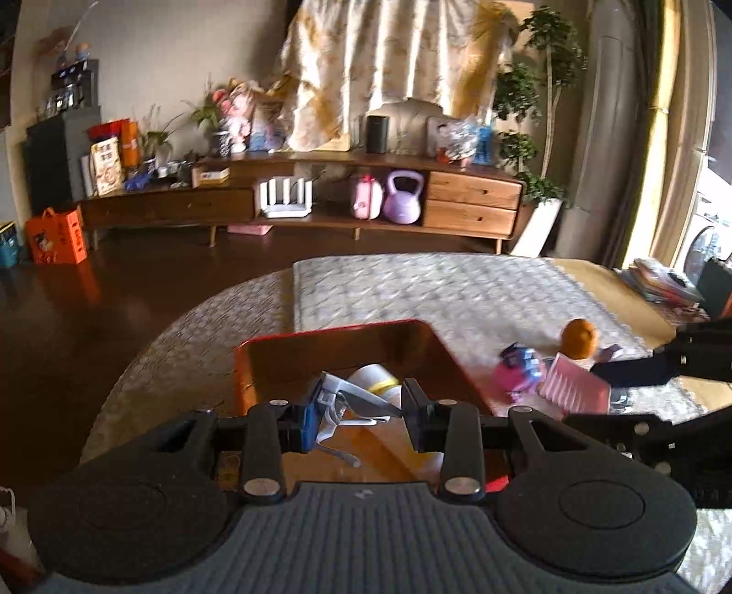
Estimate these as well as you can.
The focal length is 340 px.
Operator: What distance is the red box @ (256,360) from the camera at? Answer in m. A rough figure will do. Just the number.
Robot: 0.3
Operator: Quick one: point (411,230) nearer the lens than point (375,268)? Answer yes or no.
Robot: no
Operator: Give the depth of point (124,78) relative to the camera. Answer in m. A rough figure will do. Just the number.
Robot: 1.4
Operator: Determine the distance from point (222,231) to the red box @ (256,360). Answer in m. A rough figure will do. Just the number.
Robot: 1.8
